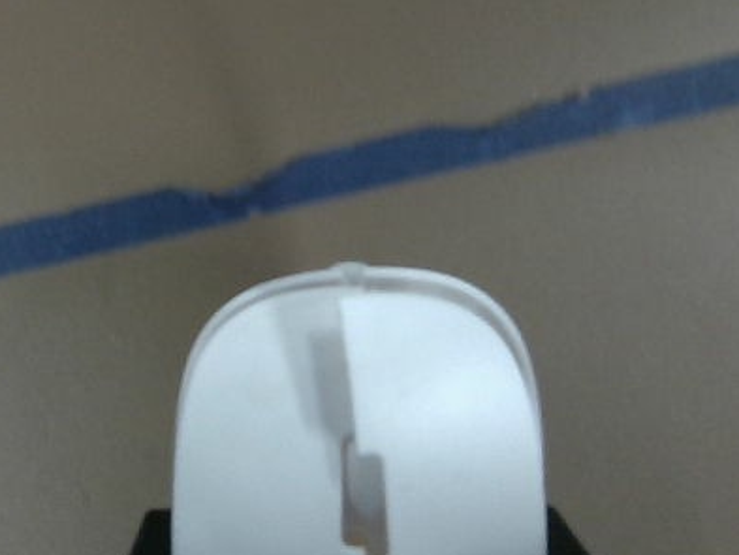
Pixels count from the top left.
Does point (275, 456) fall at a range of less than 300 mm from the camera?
yes
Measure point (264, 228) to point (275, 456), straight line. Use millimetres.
54 mm
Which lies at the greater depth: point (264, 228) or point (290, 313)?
point (264, 228)
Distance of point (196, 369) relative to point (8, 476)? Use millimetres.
69 mm
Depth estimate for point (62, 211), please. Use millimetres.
170 mm
